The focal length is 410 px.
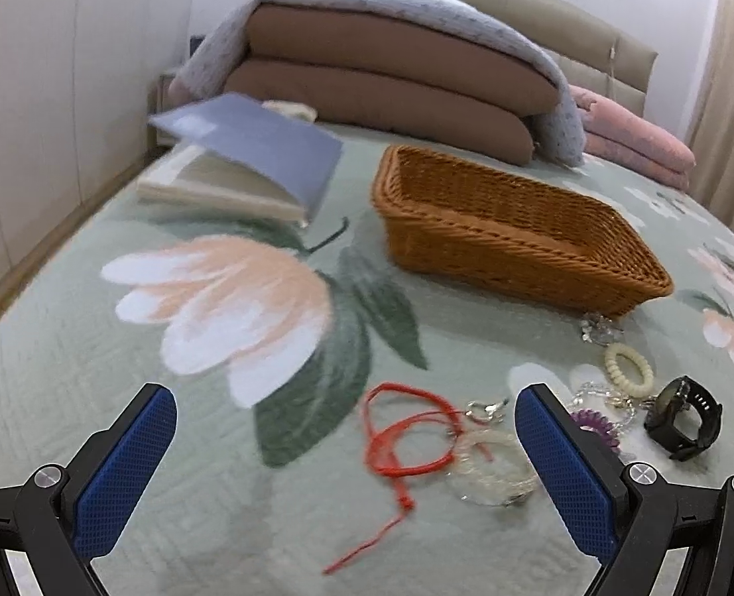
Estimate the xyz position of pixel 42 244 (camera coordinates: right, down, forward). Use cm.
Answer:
(-101.2, -14.6, 97.5)

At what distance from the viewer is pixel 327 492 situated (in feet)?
0.581

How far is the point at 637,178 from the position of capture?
117.7cm

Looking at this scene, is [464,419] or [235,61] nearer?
[464,419]

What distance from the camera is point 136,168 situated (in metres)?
1.516

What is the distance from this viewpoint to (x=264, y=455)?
7.28 inches

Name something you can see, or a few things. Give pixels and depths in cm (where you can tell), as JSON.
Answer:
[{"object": "red cord bracelet", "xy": [404, 445]}, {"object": "clear bead bracelet", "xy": [490, 469]}, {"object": "cream bead bracelet", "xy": [630, 366]}, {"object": "book", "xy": [245, 167]}, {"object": "empty wicker basket", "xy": [517, 227]}, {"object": "black watch", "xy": [683, 416], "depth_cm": 26.0}]

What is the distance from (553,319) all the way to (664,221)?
0.738 metres

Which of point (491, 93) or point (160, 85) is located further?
point (160, 85)

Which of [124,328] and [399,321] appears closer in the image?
[124,328]

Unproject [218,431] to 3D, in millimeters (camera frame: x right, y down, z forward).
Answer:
(-73, 68, 188)

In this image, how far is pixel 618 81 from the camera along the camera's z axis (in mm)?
1594

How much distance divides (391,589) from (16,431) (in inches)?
7.73

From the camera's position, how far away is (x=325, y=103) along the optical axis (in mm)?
670

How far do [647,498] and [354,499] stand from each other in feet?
0.470

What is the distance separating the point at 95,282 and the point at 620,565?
0.313 meters

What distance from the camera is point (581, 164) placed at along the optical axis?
864 millimetres

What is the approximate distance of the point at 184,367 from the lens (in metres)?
0.214
